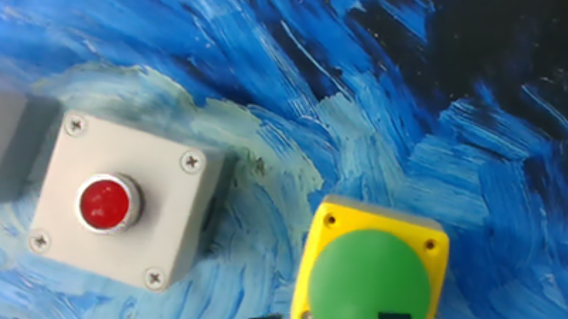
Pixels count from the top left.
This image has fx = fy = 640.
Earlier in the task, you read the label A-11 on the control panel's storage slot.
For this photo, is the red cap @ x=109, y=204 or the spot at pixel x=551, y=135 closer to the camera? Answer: the red cap @ x=109, y=204
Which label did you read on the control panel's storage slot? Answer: A-11
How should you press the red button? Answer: Push straight down on its centre with gentle force, and stop once it gives.
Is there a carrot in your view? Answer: No, there is no carrot in view.
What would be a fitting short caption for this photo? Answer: Two push-button boxes on a painted surface
